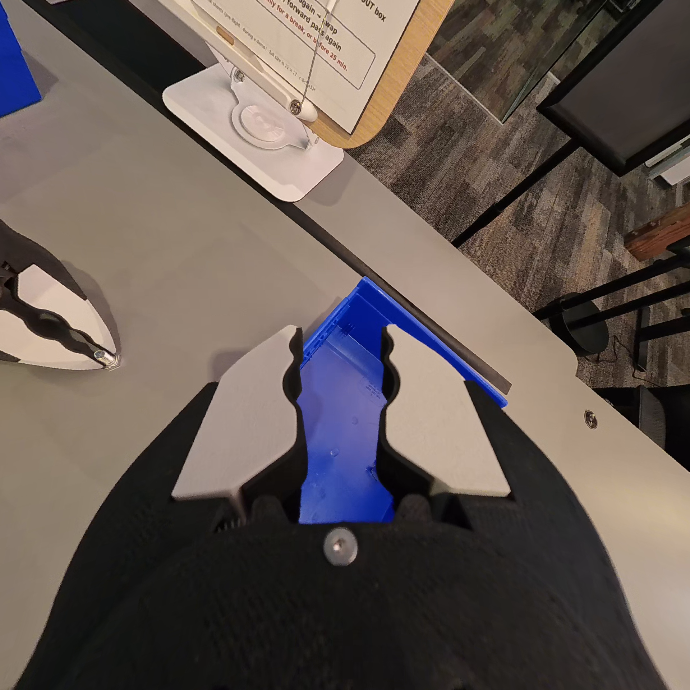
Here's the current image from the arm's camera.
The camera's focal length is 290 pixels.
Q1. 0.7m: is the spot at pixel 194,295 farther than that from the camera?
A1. no

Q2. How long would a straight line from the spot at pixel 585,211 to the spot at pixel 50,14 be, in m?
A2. ~2.89m

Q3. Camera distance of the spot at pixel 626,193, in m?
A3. ~2.52m

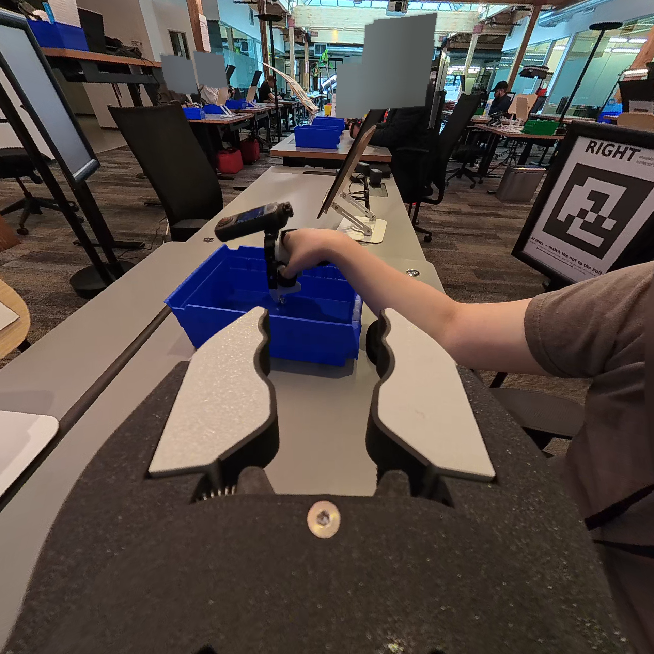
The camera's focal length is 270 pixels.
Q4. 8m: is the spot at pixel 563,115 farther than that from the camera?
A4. no

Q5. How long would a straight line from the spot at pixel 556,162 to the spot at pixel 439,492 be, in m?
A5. ~0.85m

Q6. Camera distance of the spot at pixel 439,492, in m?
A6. ~0.06m

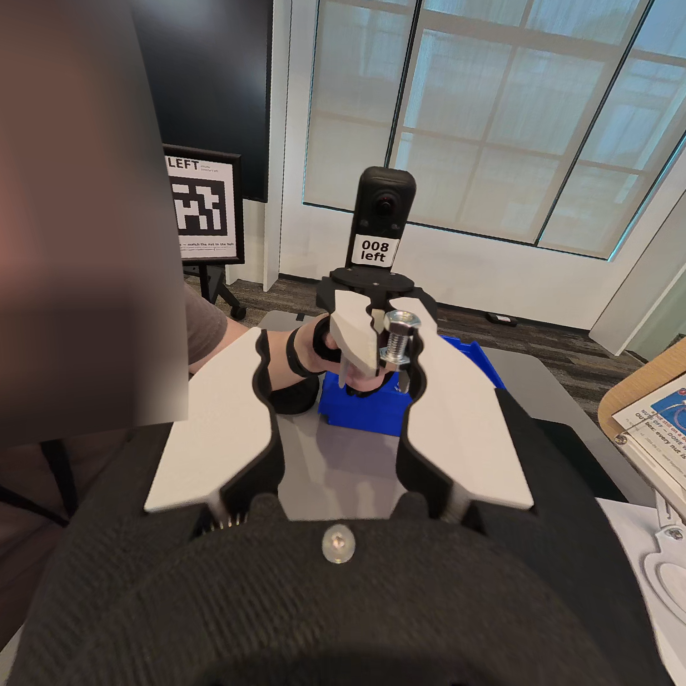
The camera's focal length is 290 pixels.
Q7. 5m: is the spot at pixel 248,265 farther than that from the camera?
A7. no

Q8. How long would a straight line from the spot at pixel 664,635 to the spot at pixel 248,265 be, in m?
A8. ~3.00m

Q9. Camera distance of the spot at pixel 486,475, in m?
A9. ~0.07m

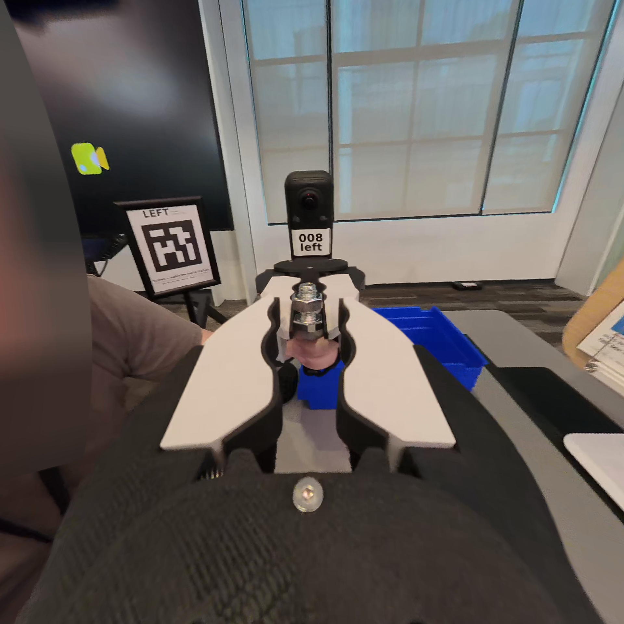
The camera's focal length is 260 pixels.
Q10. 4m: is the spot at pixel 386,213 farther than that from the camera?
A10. no

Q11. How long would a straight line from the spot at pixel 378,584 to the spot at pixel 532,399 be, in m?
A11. ~0.57m

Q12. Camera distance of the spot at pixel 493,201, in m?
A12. ~2.70m

